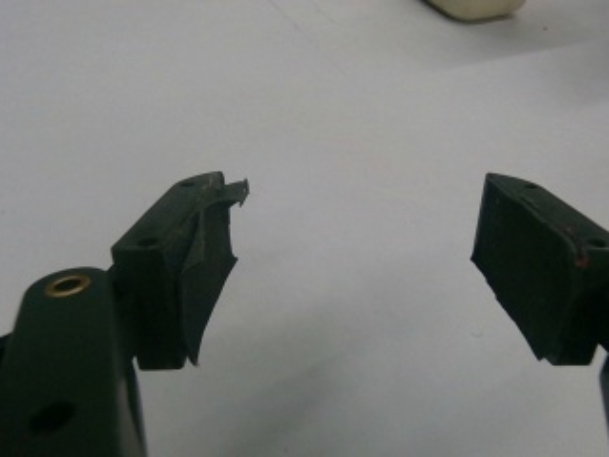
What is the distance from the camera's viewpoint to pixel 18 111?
0.20m

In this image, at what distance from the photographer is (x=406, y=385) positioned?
0.439 ft

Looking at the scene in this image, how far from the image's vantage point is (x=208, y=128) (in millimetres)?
208

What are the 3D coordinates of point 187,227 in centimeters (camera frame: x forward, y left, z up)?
(8.4, 2.3, 0.0)

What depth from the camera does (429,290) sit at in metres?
0.16

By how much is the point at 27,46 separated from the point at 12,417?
254mm

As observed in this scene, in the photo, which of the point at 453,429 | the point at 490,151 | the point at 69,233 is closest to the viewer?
the point at 453,429

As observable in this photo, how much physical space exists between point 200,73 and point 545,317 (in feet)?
0.71

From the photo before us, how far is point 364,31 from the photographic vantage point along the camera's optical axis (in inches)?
11.42

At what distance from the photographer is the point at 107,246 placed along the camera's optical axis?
0.524ft

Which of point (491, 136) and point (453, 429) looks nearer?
point (453, 429)

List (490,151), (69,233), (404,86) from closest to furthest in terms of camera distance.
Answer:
(69,233)
(490,151)
(404,86)

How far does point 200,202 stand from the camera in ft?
0.30

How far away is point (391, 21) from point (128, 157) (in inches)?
8.69

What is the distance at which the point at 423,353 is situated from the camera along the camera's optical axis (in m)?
0.14

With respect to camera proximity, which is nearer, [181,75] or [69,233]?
[69,233]

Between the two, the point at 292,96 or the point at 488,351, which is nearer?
the point at 488,351

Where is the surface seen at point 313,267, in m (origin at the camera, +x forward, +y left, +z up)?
(0.161, -0.004, -0.015)

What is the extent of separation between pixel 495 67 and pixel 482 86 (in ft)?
0.11

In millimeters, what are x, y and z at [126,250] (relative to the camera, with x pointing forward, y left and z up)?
(74, 31, -4)

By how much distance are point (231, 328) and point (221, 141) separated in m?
0.10

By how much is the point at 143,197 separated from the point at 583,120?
25.6 centimetres

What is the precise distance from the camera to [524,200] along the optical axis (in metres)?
0.09
